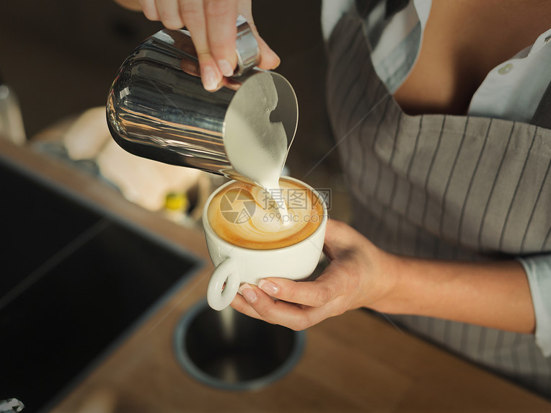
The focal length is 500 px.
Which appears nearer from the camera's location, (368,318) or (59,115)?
(368,318)

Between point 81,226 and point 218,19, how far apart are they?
607 millimetres

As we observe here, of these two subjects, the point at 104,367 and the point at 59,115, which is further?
the point at 59,115

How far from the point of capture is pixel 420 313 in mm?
722

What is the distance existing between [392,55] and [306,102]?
0.23 m

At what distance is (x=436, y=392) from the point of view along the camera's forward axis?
0.71 m

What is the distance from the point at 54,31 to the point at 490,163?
303 cm

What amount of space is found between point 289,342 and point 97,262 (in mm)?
355

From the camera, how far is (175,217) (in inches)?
43.5

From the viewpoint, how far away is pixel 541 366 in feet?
2.78

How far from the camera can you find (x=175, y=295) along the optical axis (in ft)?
2.67

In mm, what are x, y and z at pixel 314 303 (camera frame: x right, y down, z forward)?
(40, 99, 513)

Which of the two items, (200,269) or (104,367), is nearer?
(104,367)

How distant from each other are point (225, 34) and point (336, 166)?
169cm

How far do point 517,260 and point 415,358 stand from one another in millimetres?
209

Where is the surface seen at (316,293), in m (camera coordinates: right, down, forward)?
(0.04, 0.09, 0.51)

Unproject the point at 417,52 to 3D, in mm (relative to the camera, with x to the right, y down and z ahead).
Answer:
(208, -224, 730)

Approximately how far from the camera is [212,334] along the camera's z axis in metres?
0.77

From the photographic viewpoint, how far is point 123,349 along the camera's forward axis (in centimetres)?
75

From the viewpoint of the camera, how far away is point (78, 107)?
266cm

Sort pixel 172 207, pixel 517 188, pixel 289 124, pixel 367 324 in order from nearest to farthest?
1. pixel 289 124
2. pixel 517 188
3. pixel 367 324
4. pixel 172 207

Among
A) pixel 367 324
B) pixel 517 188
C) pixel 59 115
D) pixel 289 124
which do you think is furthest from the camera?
pixel 59 115

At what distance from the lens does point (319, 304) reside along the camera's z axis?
0.52 m
